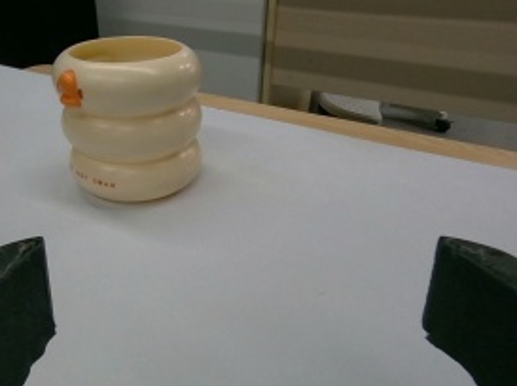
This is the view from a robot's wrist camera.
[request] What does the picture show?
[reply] A cream-coloured ringed cup with a small orange detail stands on a white table, with dark gripper fingers at the lower edges.
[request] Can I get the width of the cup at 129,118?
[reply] Approximately 9.4 centimeters
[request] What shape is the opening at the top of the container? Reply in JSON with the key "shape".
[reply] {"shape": "round"}
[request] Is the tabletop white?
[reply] Yes, it is white.
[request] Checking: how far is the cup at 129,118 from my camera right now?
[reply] Approximately 26.5 centimeters
